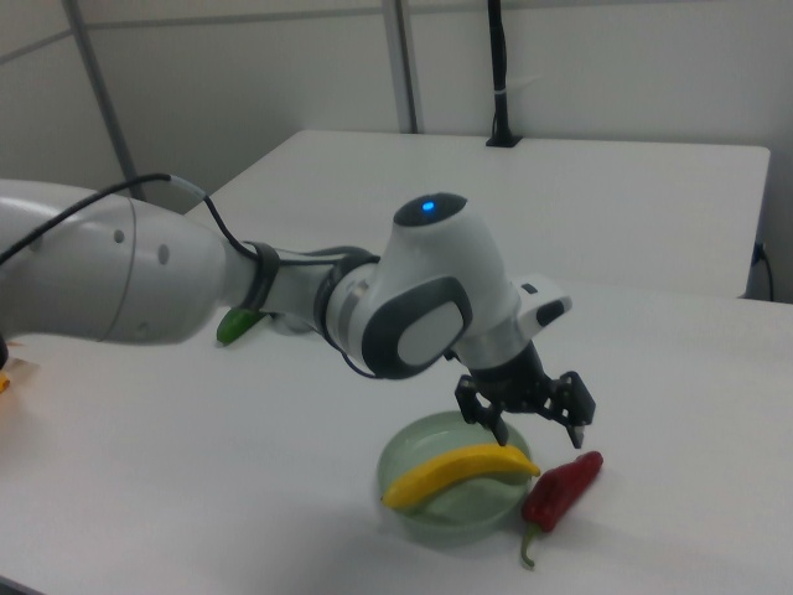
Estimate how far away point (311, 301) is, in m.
0.738
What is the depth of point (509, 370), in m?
0.766
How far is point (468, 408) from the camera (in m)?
0.865
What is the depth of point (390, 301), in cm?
66.0
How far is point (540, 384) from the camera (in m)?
0.798
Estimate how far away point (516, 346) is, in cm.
74.8
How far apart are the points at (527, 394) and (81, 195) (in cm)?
49.6
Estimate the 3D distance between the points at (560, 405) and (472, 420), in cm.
10.9
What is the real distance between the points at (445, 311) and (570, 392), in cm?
19.9
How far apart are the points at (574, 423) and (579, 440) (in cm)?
3.6
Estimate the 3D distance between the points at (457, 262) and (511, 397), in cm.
18.5
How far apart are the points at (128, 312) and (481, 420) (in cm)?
47.9
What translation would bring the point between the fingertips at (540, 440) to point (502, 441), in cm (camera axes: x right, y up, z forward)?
-4.3, -0.4, 1.1
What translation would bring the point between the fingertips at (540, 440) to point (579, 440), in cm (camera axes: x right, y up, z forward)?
3.6, 0.7, -3.7
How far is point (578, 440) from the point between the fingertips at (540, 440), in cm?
5.2
